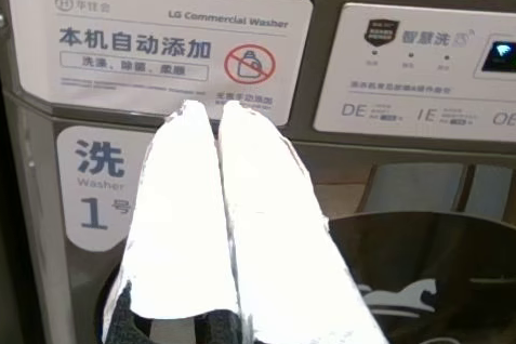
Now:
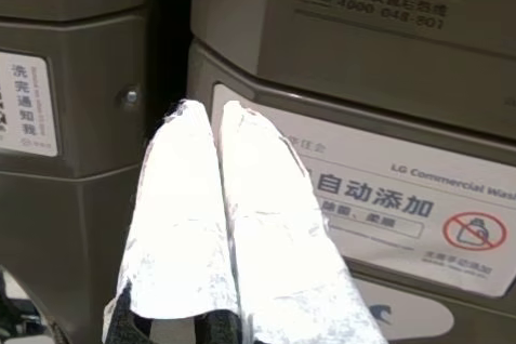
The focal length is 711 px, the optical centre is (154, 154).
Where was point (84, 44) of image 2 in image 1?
out of view
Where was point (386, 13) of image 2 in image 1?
out of view
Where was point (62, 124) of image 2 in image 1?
out of view
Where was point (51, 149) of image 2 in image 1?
out of view
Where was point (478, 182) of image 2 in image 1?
[240, 14]
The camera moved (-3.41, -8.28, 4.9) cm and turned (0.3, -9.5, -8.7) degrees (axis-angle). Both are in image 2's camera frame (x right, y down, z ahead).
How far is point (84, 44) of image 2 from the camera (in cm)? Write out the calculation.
Same point in image 1: out of view, so can't triangulate
Depth ~ 42.1 cm
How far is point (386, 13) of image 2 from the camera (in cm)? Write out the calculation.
Same point in image 1: out of view, so can't triangulate
Depth ~ 31.9 cm
